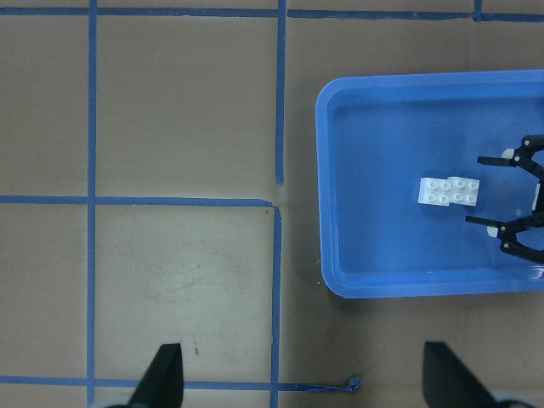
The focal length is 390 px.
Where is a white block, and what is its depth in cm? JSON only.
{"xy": [435, 190], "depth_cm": 48.1}
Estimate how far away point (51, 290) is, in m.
0.511
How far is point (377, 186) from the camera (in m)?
0.501
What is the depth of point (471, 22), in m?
0.493
